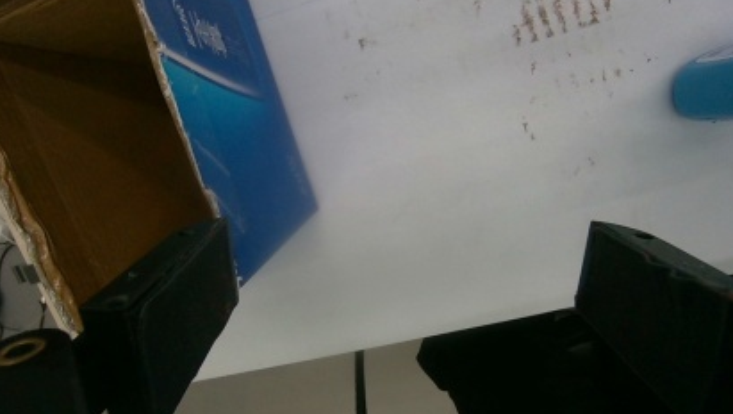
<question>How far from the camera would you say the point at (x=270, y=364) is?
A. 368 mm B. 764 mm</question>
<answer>A.</answer>
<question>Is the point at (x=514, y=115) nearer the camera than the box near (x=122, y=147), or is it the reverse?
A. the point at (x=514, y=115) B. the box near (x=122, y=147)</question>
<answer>B.</answer>
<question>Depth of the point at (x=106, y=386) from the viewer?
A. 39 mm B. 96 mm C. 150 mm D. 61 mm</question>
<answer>D.</answer>
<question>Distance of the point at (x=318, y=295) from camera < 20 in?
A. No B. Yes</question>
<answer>B.</answer>
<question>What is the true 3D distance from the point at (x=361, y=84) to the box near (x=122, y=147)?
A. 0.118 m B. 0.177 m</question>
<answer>B.</answer>
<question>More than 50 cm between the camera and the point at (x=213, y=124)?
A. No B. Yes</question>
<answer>A.</answer>
